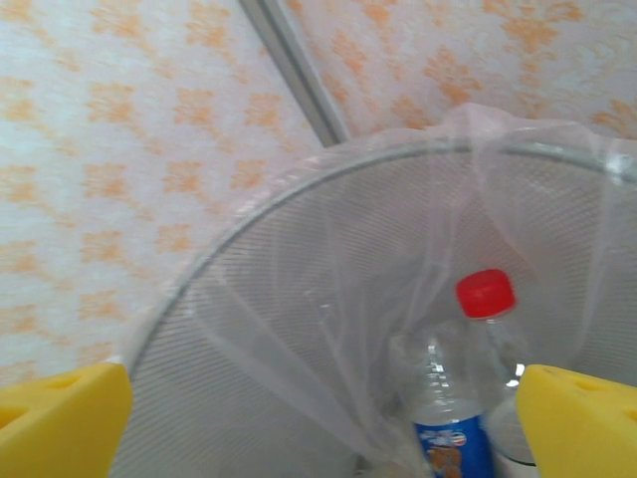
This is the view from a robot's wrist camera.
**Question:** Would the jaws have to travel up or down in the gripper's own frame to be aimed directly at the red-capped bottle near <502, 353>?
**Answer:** down

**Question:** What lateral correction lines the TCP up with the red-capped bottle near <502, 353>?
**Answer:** 11.1 cm to the right

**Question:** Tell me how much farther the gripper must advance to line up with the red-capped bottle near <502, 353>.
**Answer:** approx. 11.5 cm

